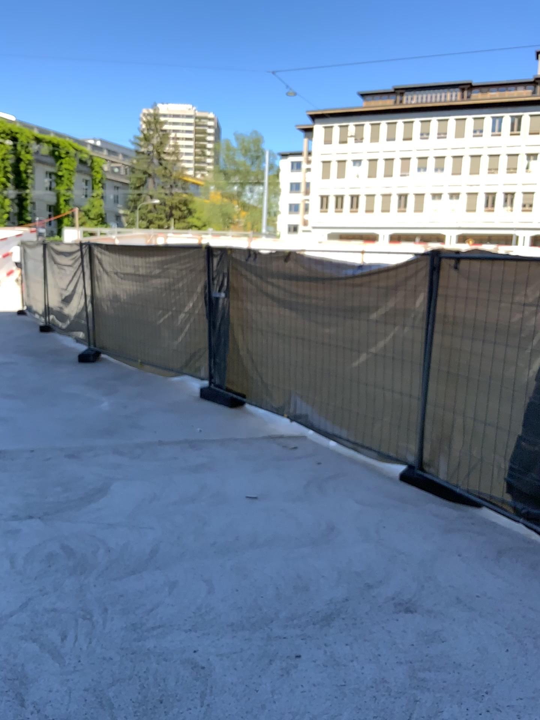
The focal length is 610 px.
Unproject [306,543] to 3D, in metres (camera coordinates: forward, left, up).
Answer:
(3.66, -0.21, -1.12)

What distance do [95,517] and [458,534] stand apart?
2.34m

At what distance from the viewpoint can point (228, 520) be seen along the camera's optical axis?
3975 millimetres

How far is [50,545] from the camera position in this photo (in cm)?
349

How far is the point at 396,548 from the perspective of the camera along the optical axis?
363cm

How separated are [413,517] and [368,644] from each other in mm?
1631

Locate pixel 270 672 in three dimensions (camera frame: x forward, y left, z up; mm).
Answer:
(2408, 5, -1249)

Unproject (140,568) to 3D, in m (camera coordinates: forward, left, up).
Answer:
(3.24, 0.70, -1.13)

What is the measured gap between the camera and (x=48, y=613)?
2773mm

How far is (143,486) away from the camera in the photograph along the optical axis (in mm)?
4574

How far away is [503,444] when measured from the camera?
4449mm

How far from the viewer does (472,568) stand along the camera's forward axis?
3.41 m

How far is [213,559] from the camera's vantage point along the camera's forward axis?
338 cm

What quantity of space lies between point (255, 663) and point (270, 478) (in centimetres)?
247

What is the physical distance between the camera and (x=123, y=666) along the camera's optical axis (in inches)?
94.7
